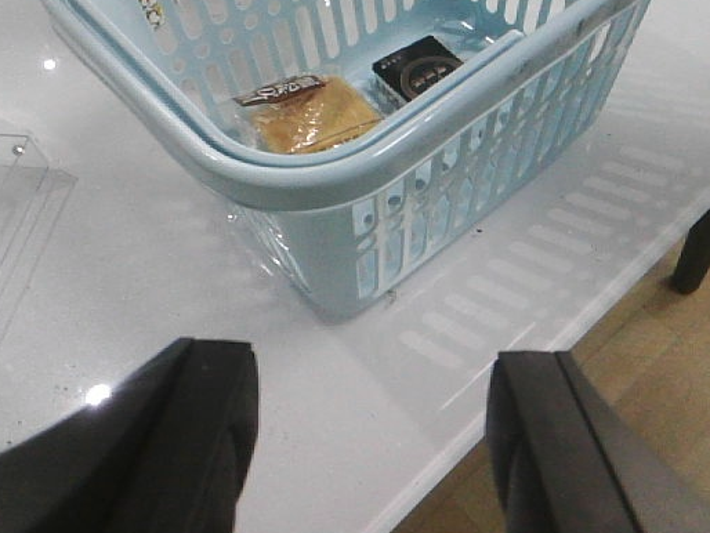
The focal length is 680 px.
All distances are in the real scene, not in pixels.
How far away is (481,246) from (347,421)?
14.4 cm

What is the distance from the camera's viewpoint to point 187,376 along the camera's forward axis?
4.13 inches

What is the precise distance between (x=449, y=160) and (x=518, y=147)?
5.5cm

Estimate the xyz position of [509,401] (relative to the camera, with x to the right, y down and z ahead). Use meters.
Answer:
(0.023, 0.020, 0.101)

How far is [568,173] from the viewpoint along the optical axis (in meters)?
0.47

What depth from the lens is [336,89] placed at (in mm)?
459

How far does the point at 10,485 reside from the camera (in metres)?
0.07

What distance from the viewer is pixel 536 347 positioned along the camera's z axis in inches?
16.00

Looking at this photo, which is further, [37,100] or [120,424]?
[37,100]

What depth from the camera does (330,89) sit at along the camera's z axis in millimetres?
459

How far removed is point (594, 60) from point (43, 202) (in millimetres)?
387

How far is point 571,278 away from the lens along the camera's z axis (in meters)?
0.43

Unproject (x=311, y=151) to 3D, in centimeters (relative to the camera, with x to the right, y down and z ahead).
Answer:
(-2.8, -7.4, 43.1)

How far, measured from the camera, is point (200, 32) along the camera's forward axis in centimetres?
42.1

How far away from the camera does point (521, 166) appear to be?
434mm

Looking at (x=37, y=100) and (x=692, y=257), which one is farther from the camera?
(x=692, y=257)

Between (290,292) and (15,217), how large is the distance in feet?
0.70

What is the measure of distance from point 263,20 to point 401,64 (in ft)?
0.35

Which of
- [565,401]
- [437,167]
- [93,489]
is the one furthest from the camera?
[437,167]

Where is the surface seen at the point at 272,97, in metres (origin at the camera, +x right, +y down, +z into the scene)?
(-0.055, -0.113, 0.451)

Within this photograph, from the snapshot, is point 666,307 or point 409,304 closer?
point 409,304

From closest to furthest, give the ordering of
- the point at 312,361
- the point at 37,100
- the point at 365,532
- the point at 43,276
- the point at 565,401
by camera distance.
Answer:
1. the point at 565,401
2. the point at 365,532
3. the point at 312,361
4. the point at 43,276
5. the point at 37,100

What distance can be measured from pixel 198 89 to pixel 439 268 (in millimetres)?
198
